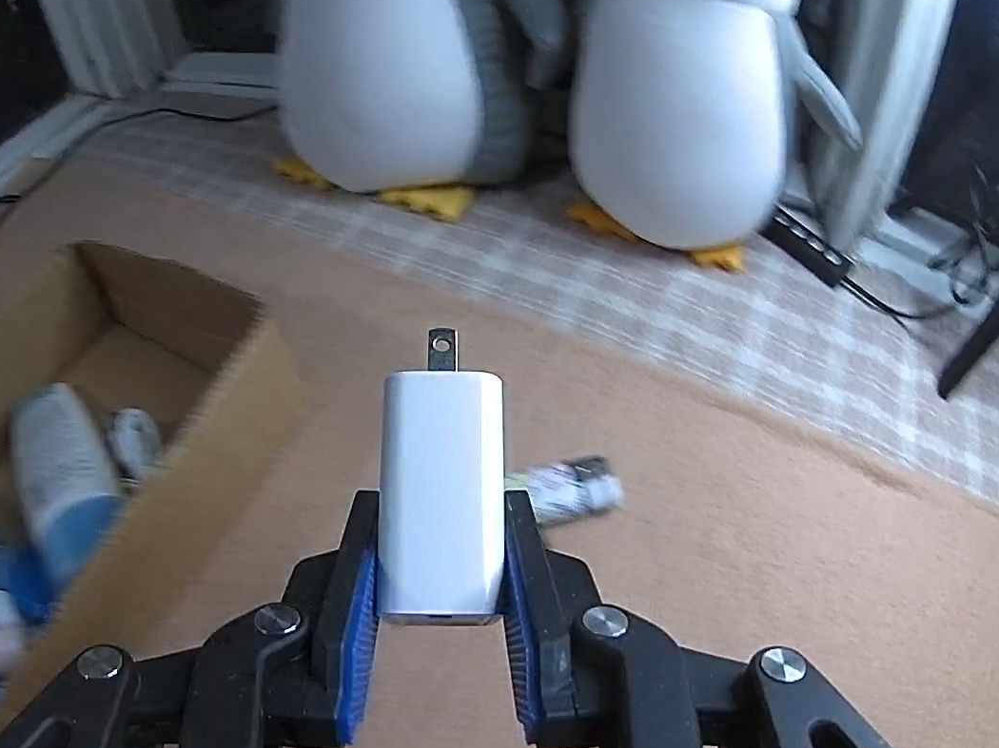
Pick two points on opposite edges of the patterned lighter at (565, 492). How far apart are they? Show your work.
Actual span ≈ 2.4 cm
Endpoints: (558, 463), (573, 521)
Span in the image = sqrt((573 - 558)^2 + (521 - 463)^2) = 60 px
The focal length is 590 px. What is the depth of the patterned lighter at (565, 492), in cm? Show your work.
Distance from the camera = focal length * actual span / span in the image = 590 * 2.4 / 60 = 23.6 cm
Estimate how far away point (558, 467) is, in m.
0.23
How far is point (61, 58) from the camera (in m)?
0.53
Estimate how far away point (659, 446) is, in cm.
24.0
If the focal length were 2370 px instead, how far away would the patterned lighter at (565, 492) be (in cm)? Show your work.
Distance from the camera = focal length * actual span / span in the image = 2370 * 2.4 / 60 = 94.8 cm
